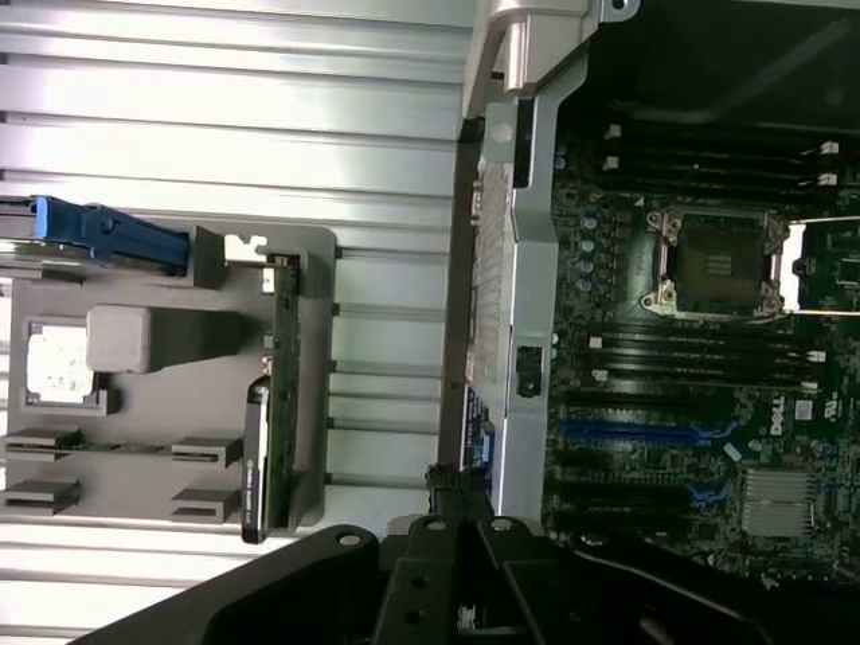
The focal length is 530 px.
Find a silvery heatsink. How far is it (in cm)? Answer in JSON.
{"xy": [777, 501], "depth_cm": 35.1}
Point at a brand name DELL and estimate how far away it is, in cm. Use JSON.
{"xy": [777, 419], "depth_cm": 35.7}
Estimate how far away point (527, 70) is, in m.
0.20
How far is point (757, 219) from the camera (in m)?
0.35
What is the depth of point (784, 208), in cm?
35.2
